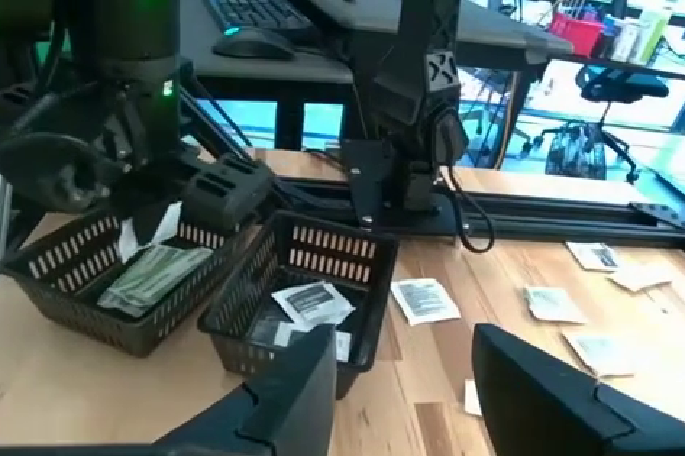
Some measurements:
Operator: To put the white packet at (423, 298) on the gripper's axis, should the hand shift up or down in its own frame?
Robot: It's down in the gripper's frame.
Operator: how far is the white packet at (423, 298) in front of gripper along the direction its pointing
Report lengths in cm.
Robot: About 29.7cm, forward only.
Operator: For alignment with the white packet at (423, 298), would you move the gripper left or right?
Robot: My answer: right.
